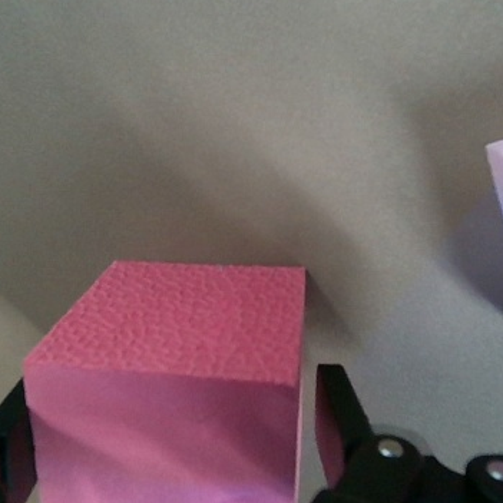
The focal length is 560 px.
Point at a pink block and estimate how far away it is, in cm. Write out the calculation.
Position in the image: (164, 383)
Edges: (26, 396), (298, 396)
Apparent size = 298 - 26 = 272 px
Physical size ~ 6.0 cm
Depth = focal length * physical size / apparent size = 560 * 6.0 / 272 = 12.4 cm
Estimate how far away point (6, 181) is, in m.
0.177
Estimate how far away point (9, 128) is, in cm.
17.2
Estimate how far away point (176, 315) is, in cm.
13.9
